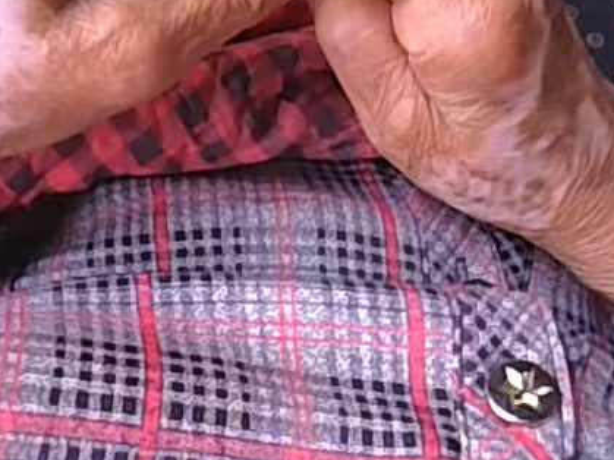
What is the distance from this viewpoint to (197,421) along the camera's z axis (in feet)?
0.613

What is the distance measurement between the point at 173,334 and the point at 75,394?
0.110ft

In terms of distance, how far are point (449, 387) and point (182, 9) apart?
0.371ft

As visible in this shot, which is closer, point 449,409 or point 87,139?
point 449,409

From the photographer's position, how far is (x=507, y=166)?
0.720 feet

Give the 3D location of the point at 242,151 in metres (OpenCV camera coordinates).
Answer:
(-0.020, -0.024, 0.251)

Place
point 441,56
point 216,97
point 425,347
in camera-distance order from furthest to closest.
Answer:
point 216,97, point 425,347, point 441,56

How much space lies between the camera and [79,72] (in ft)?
0.564

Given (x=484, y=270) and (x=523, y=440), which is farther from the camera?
(x=484, y=270)

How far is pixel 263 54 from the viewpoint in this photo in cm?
24.7

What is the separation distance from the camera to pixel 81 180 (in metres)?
0.241

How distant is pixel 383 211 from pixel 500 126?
5.6cm

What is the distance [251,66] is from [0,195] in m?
0.081

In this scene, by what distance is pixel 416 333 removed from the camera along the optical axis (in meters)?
0.218

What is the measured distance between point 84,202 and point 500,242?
0.131m

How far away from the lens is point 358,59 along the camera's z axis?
20.9 cm

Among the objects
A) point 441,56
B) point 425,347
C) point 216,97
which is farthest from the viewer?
point 216,97

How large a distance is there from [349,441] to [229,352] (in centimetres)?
3.5

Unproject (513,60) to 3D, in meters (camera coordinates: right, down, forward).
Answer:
(0.048, -0.040, 0.197)

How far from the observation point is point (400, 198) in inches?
10.42

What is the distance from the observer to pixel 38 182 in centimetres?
23.9

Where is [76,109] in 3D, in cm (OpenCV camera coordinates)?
(-5.0, -2.6, 17.7)

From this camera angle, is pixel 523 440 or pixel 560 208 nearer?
pixel 523 440
